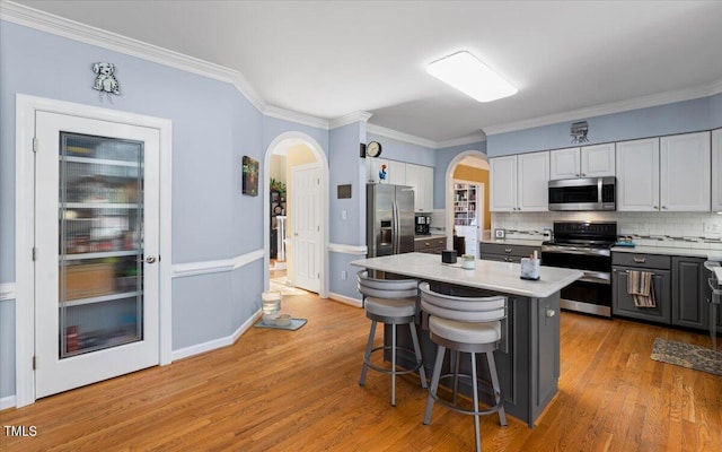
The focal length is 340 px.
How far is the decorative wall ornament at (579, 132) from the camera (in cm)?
453.1
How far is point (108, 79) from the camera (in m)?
2.62
